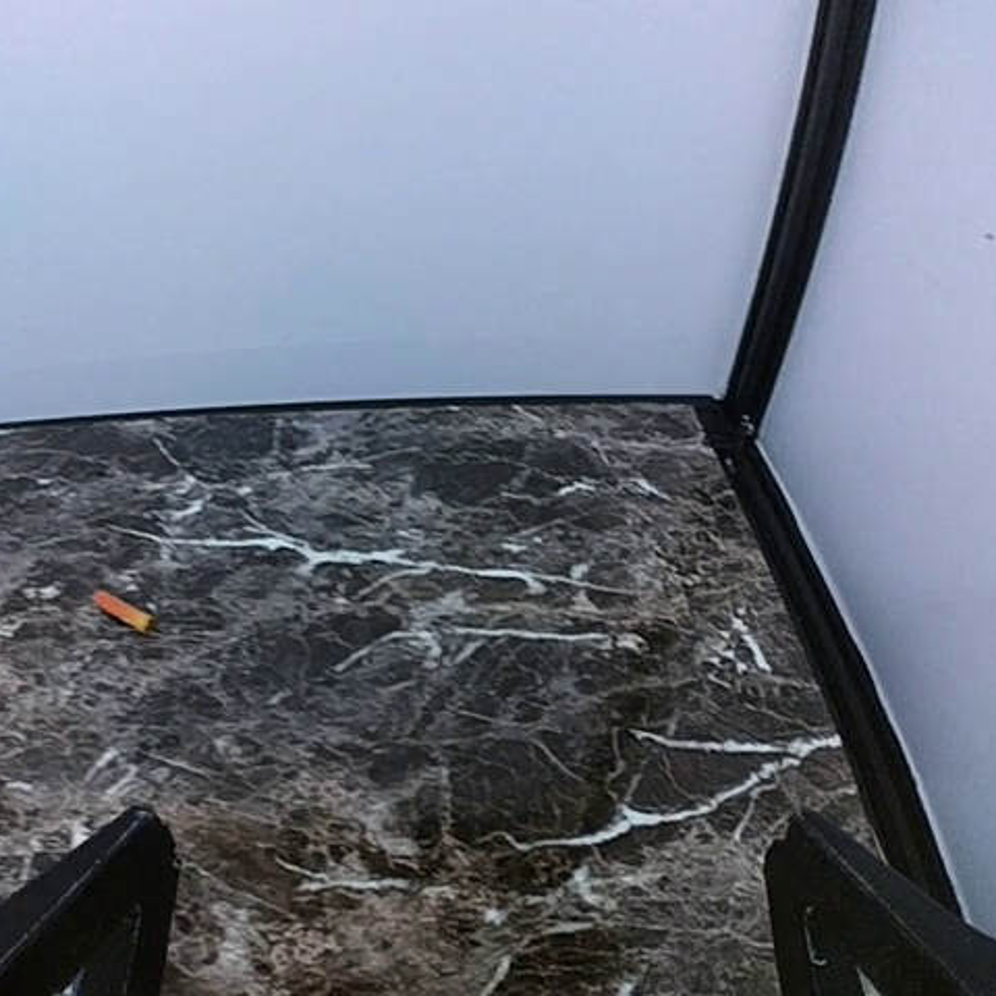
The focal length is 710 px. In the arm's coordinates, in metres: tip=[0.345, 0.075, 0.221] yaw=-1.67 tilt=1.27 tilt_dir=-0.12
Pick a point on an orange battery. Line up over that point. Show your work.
Orange battery: pixel (106, 602)
Where the gripper would land: below the picture
Error right in the picture ≈ -0.205 m
Error up in the picture ≈ 0.202 m
Picture right, in the arm's axes = (cos(yaw), sin(yaw)) = (cos(-1.67), sin(-1.67)) = (-0.099, -0.995)
Picture up, in the arm's axes = (-sin(yaw), cos(yaw)) = (0.995, -0.099)
Move = error right · picture right + error up · picture up = -0.205 · (-0.099, -0.995) + 0.202 · (0.995, -0.099) = (0.221, 0.184) m
New position = tip + move = (0.345, 0.075) + (0.221, 0.184) = (0.566, 0.259) m
Length of the move = √(0.221² + 0.184²) = 0.288 m
Lined up before the move (within 0.02 m)? 0.288 ≥ 0.02, so no
